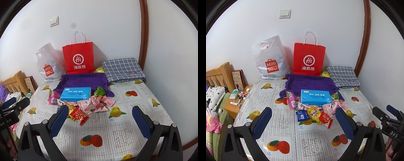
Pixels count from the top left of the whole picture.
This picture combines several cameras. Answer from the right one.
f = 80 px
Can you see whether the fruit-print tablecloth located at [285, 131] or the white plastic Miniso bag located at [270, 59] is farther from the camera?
The white plastic Miniso bag is deeper.
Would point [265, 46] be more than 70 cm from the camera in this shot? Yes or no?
no
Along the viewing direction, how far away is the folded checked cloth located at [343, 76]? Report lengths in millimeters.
It's roughly 628 mm from the lens.
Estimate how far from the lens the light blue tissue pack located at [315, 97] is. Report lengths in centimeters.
I'd say 35.7 cm.
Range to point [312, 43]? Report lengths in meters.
The depth is 0.559 m.
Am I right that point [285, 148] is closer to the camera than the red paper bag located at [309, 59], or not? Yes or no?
yes
